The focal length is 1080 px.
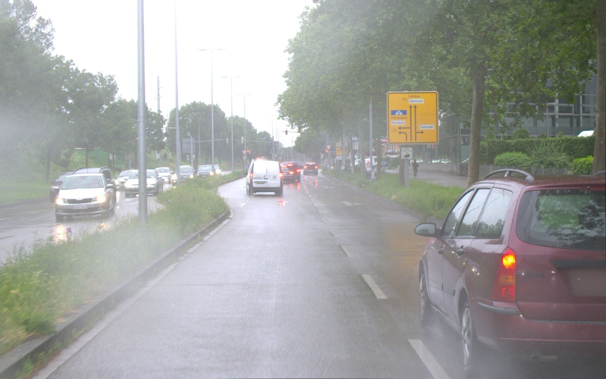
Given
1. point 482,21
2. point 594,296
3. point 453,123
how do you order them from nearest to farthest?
point 594,296 < point 482,21 < point 453,123

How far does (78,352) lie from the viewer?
8.75 meters

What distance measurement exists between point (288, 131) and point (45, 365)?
47.4m

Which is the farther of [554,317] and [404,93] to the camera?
[404,93]

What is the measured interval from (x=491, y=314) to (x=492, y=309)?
19cm

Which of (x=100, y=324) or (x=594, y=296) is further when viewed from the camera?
(x=100, y=324)

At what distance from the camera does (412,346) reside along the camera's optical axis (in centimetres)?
918

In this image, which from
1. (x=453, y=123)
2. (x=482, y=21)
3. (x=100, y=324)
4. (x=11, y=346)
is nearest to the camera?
(x=11, y=346)

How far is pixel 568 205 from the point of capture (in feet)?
21.6

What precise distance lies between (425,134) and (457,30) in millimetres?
18195

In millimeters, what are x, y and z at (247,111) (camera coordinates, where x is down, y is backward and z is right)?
(-3788, -55161, -2728)

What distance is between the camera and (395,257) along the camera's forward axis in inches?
2170

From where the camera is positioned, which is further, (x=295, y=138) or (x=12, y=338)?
(x=295, y=138)

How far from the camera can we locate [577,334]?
6523mm

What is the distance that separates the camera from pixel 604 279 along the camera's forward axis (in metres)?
6.53

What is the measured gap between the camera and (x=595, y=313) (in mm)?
6513

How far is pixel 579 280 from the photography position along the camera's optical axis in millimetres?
6548

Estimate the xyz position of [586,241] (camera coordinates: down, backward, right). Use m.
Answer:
(0.34, -6.57, 1.74)

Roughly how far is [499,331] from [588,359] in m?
0.54

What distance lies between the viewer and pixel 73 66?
75.5 metres

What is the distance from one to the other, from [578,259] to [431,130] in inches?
1922

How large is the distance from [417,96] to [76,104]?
3019 cm

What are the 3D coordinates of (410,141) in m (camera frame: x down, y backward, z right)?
(-2.46, -61.25, 6.21)
